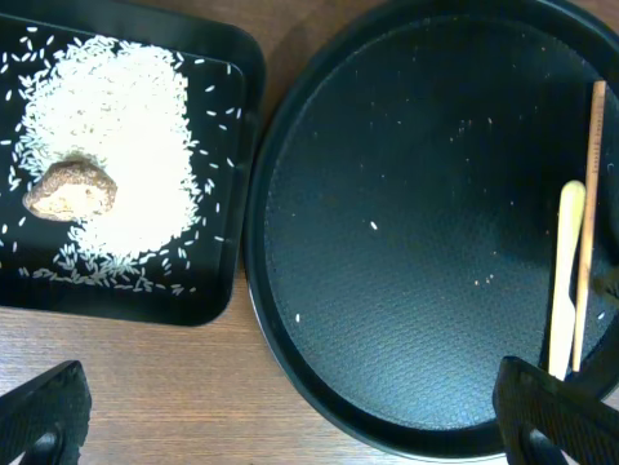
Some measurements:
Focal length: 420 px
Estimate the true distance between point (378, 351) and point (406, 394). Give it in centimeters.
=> 4.5
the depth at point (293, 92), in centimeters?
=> 28.5
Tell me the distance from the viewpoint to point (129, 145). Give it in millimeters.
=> 280
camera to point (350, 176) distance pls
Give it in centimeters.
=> 31.5
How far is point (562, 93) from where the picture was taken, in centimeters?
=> 34.5
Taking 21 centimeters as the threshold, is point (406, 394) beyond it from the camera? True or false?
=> True
